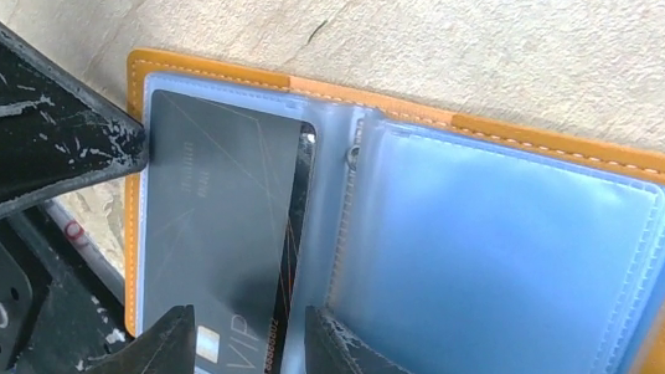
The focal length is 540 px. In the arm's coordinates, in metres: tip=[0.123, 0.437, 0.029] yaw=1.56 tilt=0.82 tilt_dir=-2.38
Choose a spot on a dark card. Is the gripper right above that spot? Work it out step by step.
Dark card: at (227, 232)
Going straight down, the gripper lands at: (260, 315)
Error right in the picture ≈ -0.011 m
Error up in the picture ≈ 0.023 m
Picture right, in the arm's axes = (cos(yaw), sin(yaw)) = (cos(1.56), sin(1.56)) = (0.011, 1.000)
Picture up, in the arm's axes = (-sin(yaw), cos(yaw)) = (-1.000, 0.011)
Move = error right × picture right + error up × picture up = -0.011 × (0.011, 1.000) + 0.023 × (-1.000, 0.011) = (-0.023, -0.011) m
Target = tip + move = (0.123, 0.437) + (-0.023, -0.011) = (0.100, 0.426) m
Distance to move = √((-0.023)² + (-0.011)²) = 0.025 m
Lined up (within 0.02 m)? 0.025 ≥ 0.02, so no
